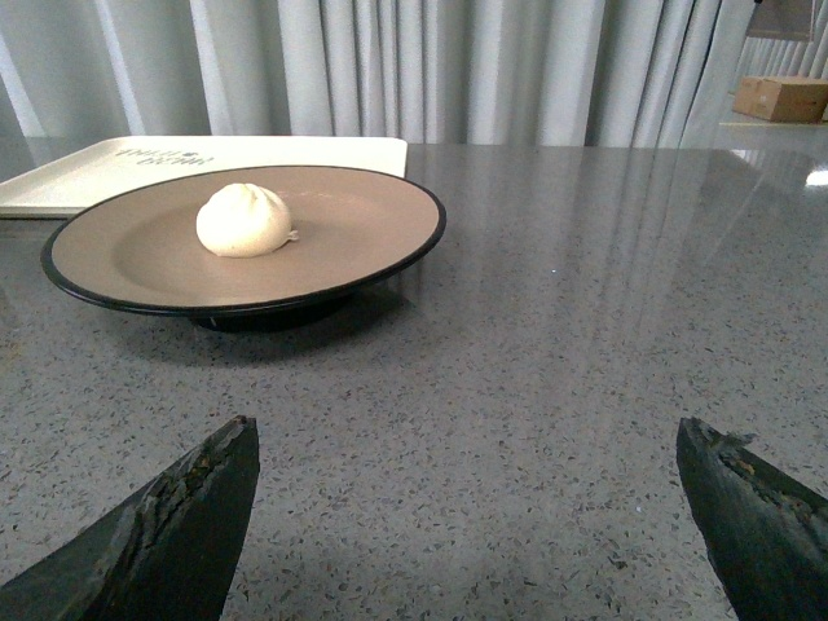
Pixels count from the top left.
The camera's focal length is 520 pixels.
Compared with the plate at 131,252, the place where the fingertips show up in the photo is lower.
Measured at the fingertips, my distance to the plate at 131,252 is 28 cm.
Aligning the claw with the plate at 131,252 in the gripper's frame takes 18 cm left and 5 cm down.
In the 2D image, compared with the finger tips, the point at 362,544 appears lower.
